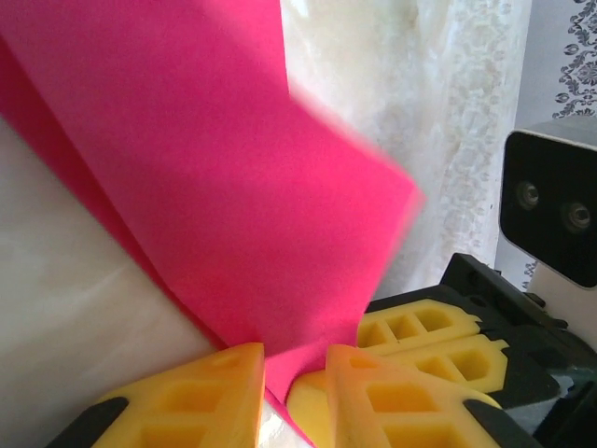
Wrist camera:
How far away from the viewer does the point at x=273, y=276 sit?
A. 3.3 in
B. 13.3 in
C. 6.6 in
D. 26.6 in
A
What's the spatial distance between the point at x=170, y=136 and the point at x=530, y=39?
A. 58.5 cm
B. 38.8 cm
A
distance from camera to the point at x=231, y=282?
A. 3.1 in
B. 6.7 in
A
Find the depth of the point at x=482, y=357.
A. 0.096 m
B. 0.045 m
A
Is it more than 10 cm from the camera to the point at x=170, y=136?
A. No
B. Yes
A
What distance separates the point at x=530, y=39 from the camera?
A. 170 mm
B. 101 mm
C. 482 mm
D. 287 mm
C
